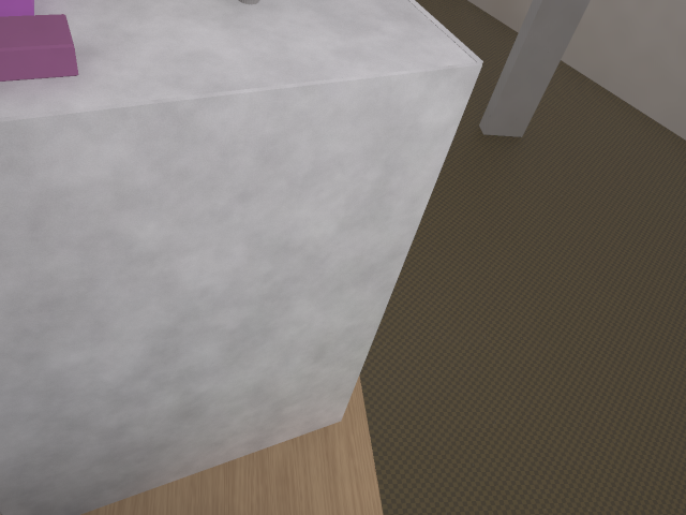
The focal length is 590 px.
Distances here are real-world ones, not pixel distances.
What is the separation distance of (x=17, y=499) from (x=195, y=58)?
536mm

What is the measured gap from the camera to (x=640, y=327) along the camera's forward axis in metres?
2.475

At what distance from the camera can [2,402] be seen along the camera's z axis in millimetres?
505

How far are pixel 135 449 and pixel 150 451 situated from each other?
2.5cm

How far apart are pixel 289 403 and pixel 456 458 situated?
1.303 metres

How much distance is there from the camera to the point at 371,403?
1.991 m

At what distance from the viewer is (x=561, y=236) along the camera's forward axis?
277.6 cm

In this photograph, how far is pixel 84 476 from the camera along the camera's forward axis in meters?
0.668

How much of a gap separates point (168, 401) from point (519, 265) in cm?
217.6

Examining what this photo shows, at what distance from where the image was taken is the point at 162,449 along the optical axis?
70.5 centimetres

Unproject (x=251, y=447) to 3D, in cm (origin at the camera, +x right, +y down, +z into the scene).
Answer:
(-12.8, 26.6, 82.2)

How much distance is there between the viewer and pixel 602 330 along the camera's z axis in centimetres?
242.3

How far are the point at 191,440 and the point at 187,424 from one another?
0.047 m

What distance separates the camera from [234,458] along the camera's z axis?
2.700 feet

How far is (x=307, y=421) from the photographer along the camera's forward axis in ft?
2.758

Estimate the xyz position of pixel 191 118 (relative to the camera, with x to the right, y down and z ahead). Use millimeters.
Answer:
(-100, -91, 383)

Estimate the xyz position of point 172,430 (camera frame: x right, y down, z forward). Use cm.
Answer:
(-20.0, 20.3, 68.2)

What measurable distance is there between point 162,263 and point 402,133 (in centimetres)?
22.2
